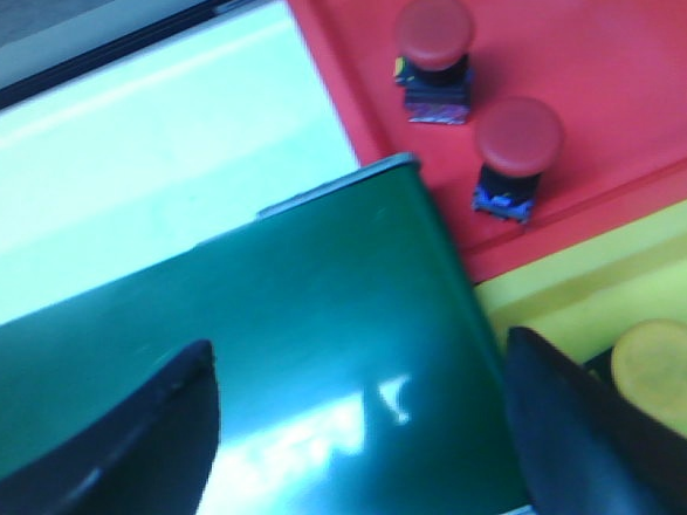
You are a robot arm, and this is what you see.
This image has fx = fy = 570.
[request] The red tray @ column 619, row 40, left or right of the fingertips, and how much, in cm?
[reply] 15.0 cm right.
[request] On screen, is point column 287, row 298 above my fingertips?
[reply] Yes.
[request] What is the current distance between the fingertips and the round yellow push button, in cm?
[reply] 15.4 cm.
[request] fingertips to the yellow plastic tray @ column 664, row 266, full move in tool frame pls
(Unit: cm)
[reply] 15.4 cm right / 5.5 cm down / 17.3 cm forward.
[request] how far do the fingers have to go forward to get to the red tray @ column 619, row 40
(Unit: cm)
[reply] 25.9 cm.
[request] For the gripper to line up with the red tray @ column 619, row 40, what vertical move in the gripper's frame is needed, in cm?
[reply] 5.0 cm up.
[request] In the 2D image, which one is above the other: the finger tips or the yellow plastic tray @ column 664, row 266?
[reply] The yellow plastic tray @ column 664, row 266.
